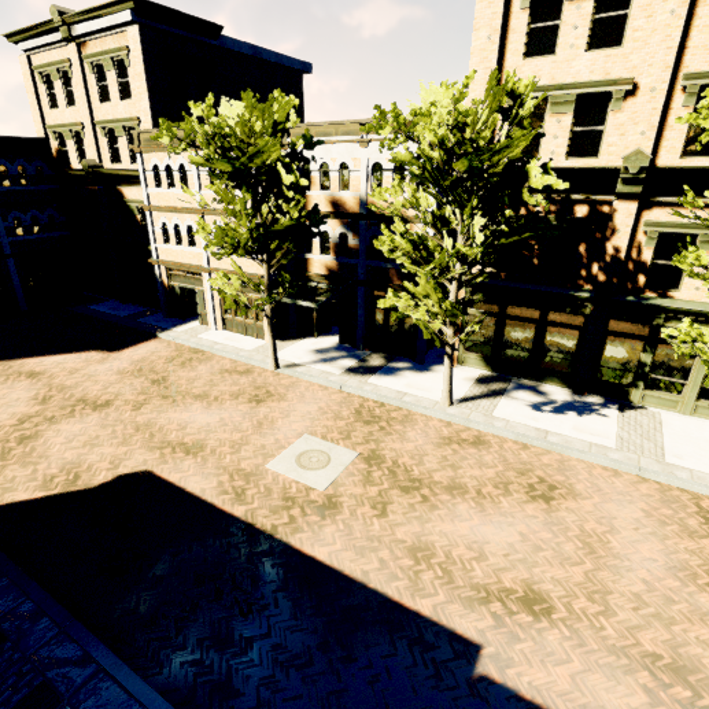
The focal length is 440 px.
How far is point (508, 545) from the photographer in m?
10.4

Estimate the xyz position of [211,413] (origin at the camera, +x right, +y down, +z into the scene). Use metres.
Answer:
(-5.16, 2.13, 15.55)

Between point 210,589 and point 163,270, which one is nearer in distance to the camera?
point 210,589

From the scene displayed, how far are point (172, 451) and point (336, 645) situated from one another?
25.9ft

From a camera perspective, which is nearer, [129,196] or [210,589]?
[210,589]

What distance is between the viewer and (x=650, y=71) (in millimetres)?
13250

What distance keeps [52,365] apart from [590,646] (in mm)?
21463

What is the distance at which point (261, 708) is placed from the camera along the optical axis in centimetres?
703

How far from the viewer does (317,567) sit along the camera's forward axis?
9.61 metres

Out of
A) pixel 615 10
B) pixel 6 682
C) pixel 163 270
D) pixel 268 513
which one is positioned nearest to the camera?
pixel 6 682

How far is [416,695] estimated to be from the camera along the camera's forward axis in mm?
7320

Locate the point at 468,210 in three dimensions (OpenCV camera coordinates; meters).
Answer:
(3.03, -3.87, 11.99)

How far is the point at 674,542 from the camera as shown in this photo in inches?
419

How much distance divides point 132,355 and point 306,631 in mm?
16190

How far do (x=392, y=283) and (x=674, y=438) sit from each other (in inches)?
443

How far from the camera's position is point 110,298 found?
2843 cm

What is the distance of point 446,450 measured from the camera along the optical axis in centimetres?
1382

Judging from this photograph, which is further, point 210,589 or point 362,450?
point 362,450

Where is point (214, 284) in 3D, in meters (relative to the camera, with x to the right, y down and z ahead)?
(-5.88, -2.92, 18.11)

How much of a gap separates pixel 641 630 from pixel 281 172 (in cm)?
1453

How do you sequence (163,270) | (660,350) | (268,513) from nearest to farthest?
(268,513) < (660,350) < (163,270)

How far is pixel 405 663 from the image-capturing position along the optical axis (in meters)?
7.80

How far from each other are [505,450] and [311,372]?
8.31 meters
